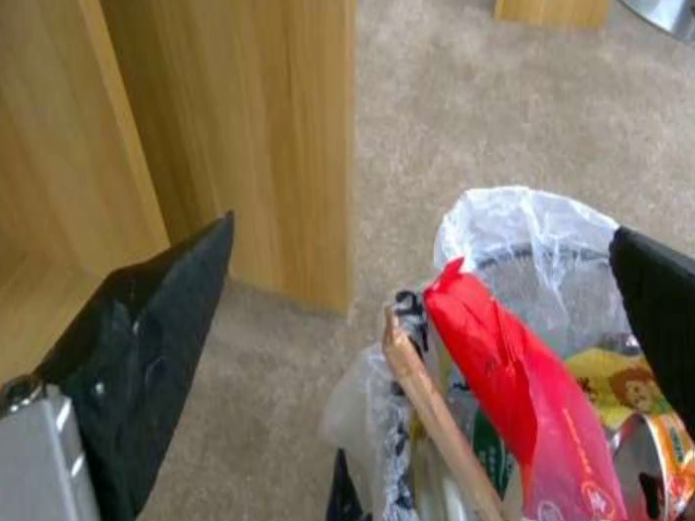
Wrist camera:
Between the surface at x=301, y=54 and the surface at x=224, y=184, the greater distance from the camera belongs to the surface at x=224, y=184.
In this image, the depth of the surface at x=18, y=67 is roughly 41.2cm.
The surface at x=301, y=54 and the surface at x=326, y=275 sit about 22.1cm from each other.
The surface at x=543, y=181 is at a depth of 79.3cm.
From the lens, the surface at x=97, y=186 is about 46.3cm away.
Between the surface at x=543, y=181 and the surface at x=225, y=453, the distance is 58.7cm.
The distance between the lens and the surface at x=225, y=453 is 55.1cm.
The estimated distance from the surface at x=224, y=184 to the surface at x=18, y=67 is 20.6cm.
